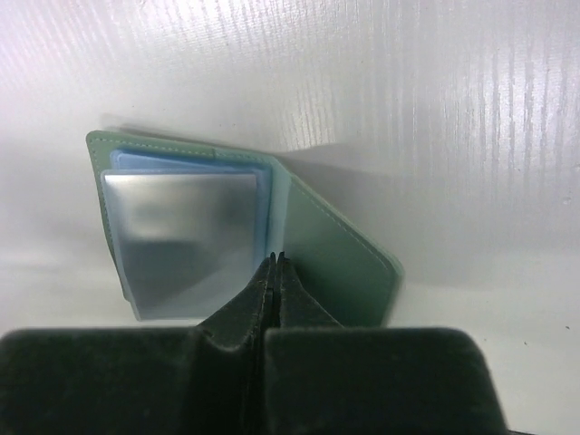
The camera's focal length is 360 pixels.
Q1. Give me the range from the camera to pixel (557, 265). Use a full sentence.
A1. Pixel (557, 265) appears at a camera distance of 5.4 inches.

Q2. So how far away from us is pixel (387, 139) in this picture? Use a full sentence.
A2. Measured from the camera, pixel (387, 139) is 5.1 inches away.

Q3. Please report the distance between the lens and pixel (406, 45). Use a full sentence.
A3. Looking through the camera, pixel (406, 45) is about 4.4 inches away.

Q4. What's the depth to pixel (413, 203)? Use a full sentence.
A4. Pixel (413, 203) is at a depth of 5.5 inches.

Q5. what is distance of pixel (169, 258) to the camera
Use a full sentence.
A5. From the lens, pixel (169, 258) is about 6.3 inches away.

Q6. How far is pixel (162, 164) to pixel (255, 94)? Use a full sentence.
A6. Between pixel (162, 164) and pixel (255, 94), the distance is 1.9 inches.

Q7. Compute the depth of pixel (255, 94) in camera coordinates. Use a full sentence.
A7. Judging by eye, pixel (255, 94) is 5.3 inches from the camera.

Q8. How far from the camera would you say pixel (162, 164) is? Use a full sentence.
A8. Pixel (162, 164) appears at a camera distance of 5.8 inches.

